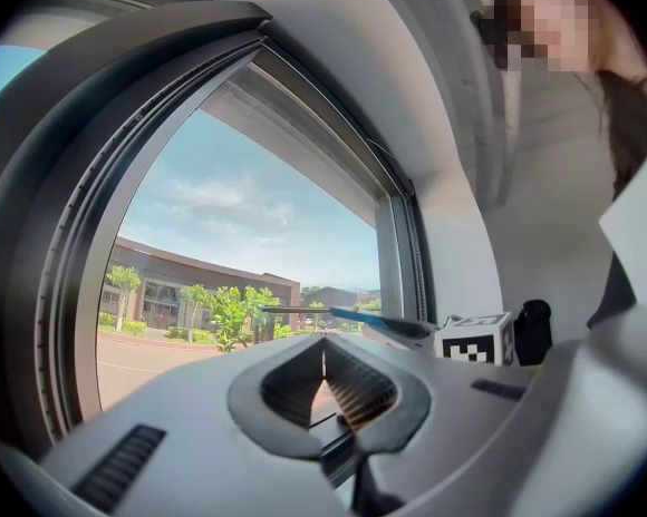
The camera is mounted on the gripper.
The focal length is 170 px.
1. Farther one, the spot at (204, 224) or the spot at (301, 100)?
The spot at (301, 100).
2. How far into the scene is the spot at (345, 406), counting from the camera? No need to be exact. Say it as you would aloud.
Eight centimetres.
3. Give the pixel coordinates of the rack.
No rack in view.
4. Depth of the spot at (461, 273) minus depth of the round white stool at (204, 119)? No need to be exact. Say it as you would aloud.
Not in the image.
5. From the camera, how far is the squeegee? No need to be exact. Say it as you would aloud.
Twenty-seven centimetres.
